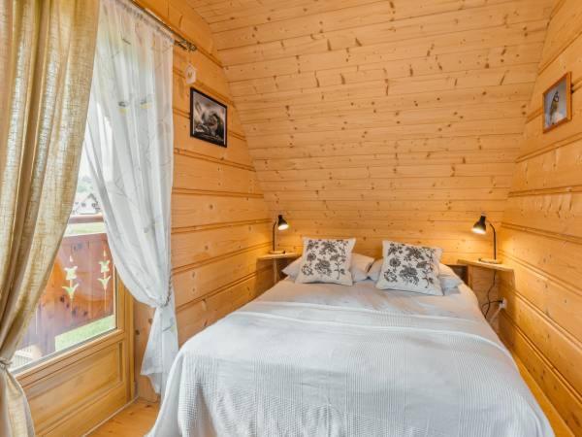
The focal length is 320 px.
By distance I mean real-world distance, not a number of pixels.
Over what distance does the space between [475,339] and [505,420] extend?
17.9 inches

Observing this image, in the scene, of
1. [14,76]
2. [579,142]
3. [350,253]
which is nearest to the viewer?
[14,76]

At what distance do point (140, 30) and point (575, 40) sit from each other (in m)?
2.20

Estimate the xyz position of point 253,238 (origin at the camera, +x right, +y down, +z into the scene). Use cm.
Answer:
(-37, 20, 311)

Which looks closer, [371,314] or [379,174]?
[371,314]

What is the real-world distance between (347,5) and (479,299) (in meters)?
2.70

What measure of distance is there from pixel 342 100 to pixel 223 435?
2264 millimetres

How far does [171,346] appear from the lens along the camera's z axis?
1.75m

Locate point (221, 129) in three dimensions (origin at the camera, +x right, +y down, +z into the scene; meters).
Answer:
(-0.54, -0.69, 2.47)

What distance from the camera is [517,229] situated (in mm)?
2475

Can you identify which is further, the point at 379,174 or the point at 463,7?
the point at 379,174

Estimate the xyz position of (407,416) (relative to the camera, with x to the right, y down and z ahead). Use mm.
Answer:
(441, 745, 1194)

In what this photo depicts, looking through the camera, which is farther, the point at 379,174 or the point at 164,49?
the point at 379,174

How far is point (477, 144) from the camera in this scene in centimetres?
247

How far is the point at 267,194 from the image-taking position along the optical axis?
10.8 feet

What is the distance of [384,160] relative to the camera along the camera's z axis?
275 cm

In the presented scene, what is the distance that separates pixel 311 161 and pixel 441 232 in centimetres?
143

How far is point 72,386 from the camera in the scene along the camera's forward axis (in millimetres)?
1572

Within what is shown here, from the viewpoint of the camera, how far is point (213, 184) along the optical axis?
2402 millimetres

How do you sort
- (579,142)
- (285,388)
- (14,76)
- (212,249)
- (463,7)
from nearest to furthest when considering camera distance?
(14,76) → (285,388) → (579,142) → (463,7) → (212,249)

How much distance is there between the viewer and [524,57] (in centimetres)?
199

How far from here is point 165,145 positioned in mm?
1738

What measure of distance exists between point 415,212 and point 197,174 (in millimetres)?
2031
